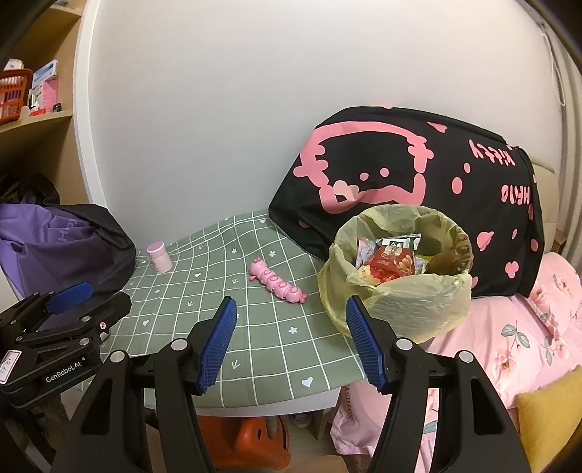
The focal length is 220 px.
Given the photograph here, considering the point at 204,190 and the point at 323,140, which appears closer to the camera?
the point at 323,140

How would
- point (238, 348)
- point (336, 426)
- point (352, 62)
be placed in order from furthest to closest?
point (352, 62) > point (336, 426) > point (238, 348)

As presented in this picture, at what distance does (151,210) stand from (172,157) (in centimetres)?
16.3

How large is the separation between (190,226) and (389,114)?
59.0 centimetres

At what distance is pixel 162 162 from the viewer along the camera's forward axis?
47.1cm

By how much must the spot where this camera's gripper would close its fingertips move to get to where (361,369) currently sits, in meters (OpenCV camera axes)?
(0.094, 0.133, 0.131)

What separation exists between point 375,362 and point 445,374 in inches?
1.16

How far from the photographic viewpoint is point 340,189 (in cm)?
44.5

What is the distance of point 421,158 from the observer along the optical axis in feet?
1.327

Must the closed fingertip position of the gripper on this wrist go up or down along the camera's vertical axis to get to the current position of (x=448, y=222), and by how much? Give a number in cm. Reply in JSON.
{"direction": "up", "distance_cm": 7.2}

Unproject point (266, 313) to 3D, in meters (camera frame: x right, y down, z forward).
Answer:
(-0.044, 0.119, 0.375)

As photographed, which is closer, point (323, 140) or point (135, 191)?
point (323, 140)

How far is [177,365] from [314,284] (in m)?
0.374

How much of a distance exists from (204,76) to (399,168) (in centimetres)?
48.4

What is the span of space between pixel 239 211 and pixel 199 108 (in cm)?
28.3

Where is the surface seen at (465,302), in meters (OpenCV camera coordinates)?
(0.225, 0.074, 0.219)

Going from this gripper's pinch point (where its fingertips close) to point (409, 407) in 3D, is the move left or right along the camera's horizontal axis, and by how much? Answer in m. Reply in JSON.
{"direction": "right", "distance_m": 0.033}

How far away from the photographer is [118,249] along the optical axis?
1.526 feet

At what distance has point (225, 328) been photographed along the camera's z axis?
98 mm

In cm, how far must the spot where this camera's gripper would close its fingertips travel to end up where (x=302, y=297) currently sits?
26.5

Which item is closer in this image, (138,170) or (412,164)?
(412,164)

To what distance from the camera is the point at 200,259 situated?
0.531 metres

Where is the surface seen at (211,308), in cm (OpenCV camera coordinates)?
(-14.7, 11.9, 38.8)

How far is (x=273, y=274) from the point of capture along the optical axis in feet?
1.430

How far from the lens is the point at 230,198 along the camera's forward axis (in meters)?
0.544

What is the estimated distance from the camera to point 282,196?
0.473 metres

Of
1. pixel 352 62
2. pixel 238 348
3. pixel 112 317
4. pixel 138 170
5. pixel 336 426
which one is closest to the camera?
pixel 112 317
